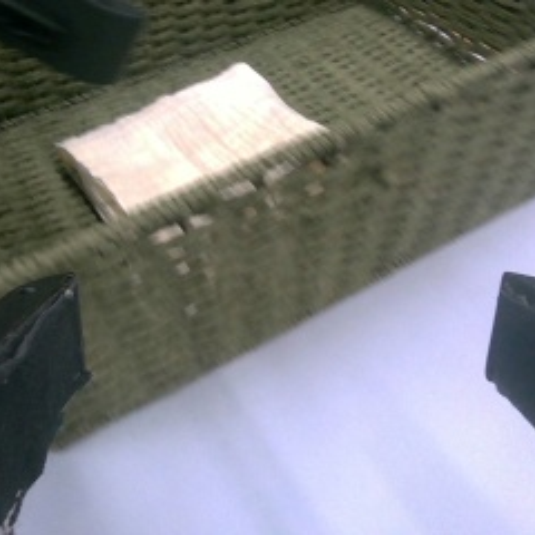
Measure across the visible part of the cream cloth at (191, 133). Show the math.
Real size ≈ 13.7 cm
Edges: (81, 181), (278, 97)
Apparent size = √((278 − 81)² + (181 − 97)²) = 214 px
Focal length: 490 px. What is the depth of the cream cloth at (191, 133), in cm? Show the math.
Distance from the camera = focal length × real size ÷ apparent size = 490 × 13.7 ÷ 214 = 31.4 cm
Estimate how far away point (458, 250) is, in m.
0.273
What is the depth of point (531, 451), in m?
0.208
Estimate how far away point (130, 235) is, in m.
0.140
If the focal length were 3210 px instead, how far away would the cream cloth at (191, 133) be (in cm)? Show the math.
Distance from the camera = focal length × real size ÷ apparent size = 3210 × 13.7 ÷ 214 = 205.5 cm
